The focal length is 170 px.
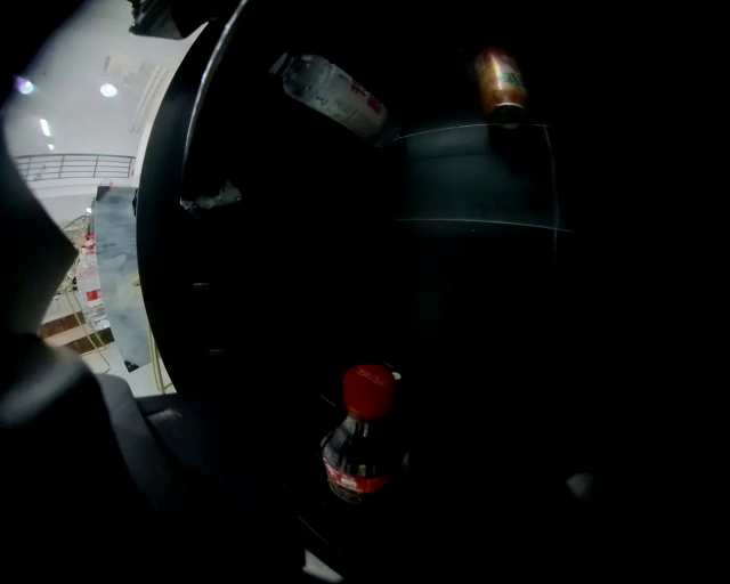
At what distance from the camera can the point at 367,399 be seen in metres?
0.085

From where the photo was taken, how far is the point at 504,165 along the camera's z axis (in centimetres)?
14.7

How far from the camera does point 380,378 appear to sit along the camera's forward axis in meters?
0.093

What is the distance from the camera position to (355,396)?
86 millimetres
